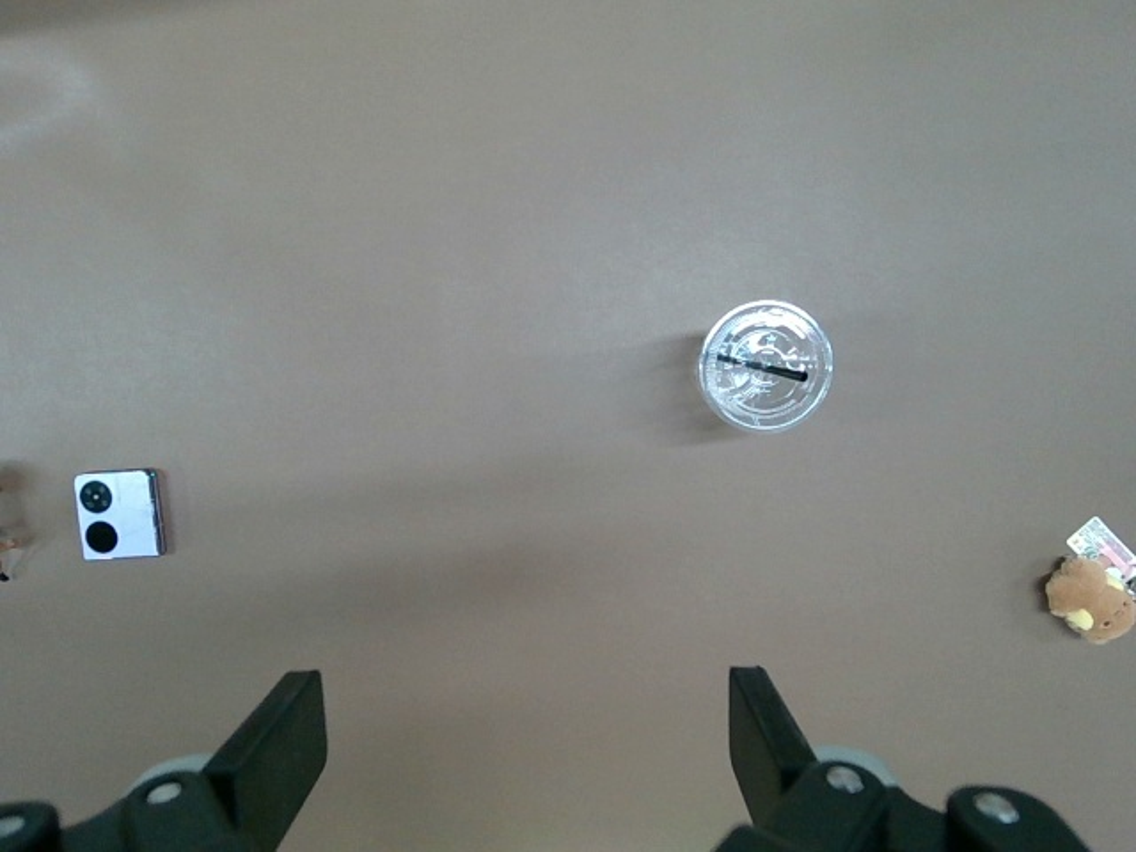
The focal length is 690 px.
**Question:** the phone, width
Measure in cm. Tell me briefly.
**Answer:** For the phone, the width is 8.2 cm.

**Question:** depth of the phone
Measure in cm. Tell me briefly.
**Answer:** The phone lies at roughly 65.8 cm from the camera.

